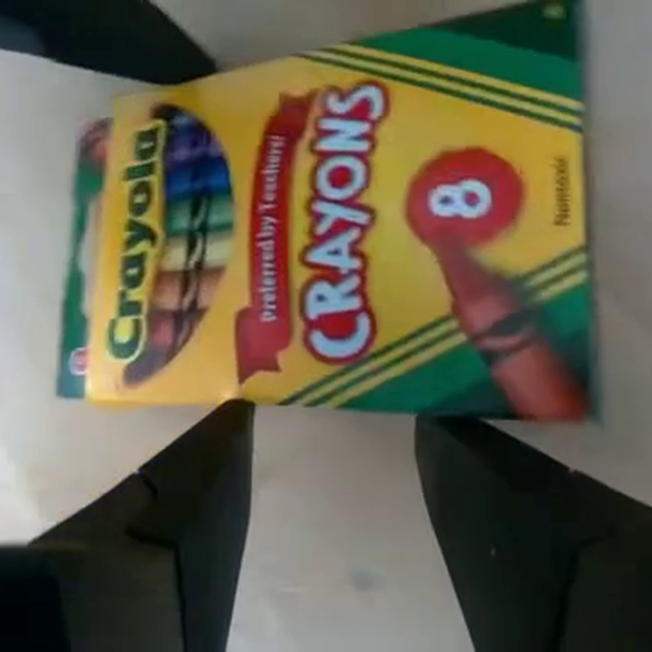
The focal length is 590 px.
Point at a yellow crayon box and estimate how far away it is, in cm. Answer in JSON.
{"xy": [337, 263], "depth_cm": 10.3}
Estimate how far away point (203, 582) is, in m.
0.068
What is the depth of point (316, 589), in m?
0.128
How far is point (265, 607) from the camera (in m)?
0.133
